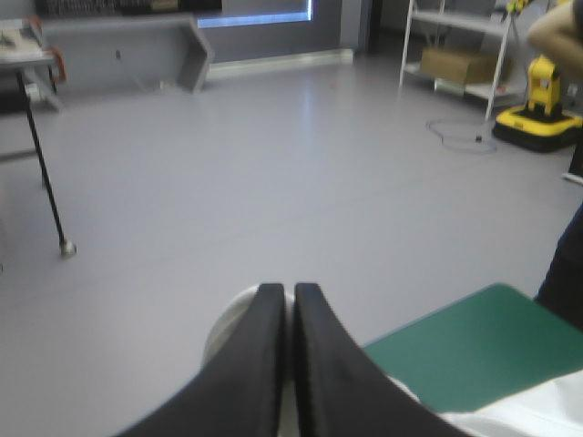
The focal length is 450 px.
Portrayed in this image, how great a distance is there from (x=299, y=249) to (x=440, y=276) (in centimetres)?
68.5

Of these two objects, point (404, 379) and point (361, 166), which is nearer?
point (404, 379)

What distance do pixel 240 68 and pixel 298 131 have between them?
204.8cm

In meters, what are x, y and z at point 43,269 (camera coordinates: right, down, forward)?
(-1.187, 0.355, 2.209)

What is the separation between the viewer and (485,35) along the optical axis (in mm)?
4704

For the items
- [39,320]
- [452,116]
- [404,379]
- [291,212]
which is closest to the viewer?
[404,379]

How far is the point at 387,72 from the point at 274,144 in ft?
8.960

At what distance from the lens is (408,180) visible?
299.8 centimetres

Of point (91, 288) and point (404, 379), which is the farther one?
point (91, 288)

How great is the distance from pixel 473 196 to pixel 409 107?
1.806 meters

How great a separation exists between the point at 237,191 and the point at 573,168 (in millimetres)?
2270

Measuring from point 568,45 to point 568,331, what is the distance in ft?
2.052

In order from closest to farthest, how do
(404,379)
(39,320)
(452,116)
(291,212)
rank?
1. (404,379)
2. (39,320)
3. (291,212)
4. (452,116)

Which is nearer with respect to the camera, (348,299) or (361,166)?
(348,299)

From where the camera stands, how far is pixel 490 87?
4477mm

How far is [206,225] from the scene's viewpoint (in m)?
2.510

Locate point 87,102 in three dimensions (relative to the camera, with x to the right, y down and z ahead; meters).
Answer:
(-1.997, -0.939, 4.539)

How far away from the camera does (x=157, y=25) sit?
476.1 centimetres

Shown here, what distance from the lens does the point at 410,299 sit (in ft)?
6.407

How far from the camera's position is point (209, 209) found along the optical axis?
266.1 centimetres

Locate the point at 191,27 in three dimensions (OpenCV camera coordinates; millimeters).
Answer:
(-1006, -1769, 4752)

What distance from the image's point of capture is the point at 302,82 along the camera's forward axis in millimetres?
5274

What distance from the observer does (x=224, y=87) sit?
506.6 centimetres
